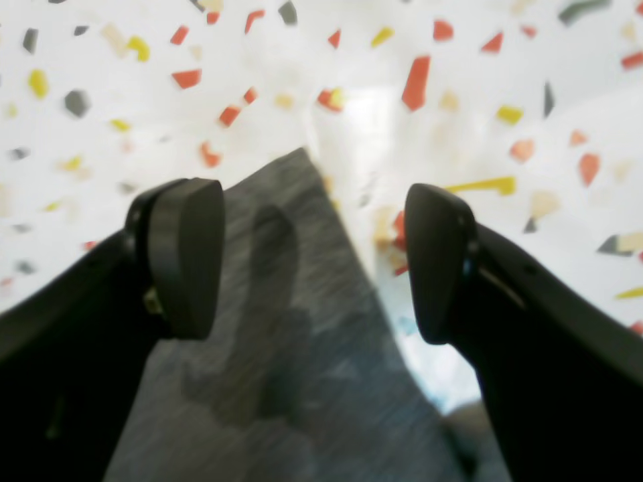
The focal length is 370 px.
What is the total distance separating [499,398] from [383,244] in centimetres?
8.8

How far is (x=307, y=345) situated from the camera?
16.7 cm

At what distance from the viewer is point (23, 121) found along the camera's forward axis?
7.05 inches

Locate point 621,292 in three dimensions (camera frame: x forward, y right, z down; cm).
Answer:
(14.6, 11.7, 2.0)

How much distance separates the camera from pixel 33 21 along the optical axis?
17.5 centimetres

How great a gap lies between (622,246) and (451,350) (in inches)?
3.01

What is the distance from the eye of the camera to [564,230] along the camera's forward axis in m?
0.147

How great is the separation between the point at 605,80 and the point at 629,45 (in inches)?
0.55

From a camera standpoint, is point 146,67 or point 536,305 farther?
point 146,67

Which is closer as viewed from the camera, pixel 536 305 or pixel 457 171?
pixel 536 305

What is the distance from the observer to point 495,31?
143 mm

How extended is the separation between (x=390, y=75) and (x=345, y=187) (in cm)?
4.8

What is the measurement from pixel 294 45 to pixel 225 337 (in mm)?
134

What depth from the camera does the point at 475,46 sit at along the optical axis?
145 mm

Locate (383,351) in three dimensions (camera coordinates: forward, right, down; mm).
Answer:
(162, 27, 48)

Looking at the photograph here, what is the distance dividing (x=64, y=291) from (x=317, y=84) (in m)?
0.125

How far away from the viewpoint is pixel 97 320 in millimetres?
68

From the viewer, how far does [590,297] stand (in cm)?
14.8

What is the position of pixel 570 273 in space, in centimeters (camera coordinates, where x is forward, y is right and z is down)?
(14.8, 9.8, 1.3)

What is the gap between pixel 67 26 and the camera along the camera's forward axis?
0.564 feet

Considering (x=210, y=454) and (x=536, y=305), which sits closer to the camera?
(x=536, y=305)
